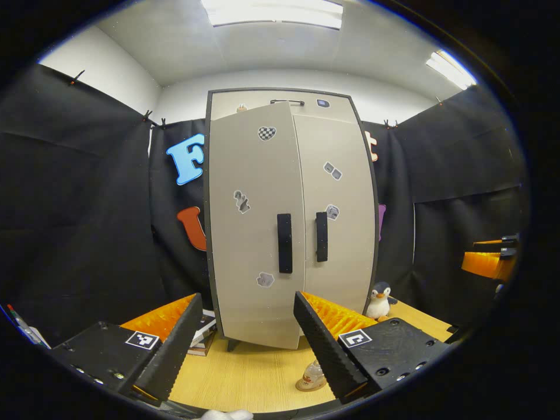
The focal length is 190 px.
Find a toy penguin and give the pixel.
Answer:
(379,300)

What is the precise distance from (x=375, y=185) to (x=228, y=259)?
48.3 centimetres

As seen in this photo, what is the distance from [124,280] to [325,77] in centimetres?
253.1

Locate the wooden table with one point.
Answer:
[248,379]

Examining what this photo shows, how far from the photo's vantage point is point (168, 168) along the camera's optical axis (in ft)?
3.298

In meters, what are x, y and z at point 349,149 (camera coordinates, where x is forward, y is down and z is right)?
(0.490, -0.193, 0.202)

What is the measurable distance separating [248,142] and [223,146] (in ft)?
0.242

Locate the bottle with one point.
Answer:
(311,376)

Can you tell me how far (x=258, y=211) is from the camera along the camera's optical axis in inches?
17.25

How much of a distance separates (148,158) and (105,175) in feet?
1.254

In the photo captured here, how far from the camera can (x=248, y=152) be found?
443mm

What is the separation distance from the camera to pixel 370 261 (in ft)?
1.697

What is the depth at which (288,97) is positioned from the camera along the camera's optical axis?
0.520 meters

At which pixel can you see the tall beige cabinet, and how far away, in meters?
[295, 175], 0.416 meters

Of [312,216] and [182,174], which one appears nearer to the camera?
[312,216]

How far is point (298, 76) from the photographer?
4.815 feet

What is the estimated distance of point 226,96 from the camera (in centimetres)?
49.2

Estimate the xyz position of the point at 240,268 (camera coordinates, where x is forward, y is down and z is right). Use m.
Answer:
(0.451, 0.167, -0.097)

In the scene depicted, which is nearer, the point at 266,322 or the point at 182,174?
the point at 266,322

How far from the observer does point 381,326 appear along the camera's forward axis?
0.069m
